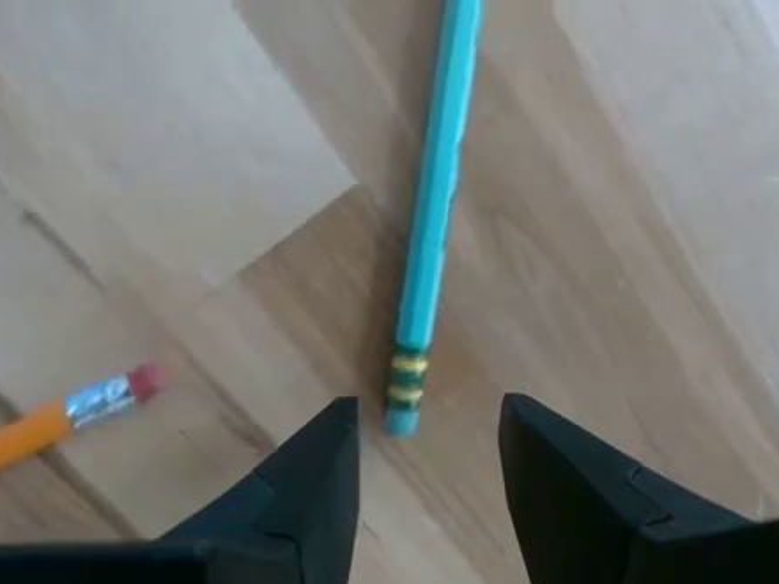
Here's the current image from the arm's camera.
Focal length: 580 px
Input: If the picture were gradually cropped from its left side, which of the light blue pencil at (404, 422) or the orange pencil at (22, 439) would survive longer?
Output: the light blue pencil
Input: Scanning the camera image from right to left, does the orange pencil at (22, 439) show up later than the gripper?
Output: yes
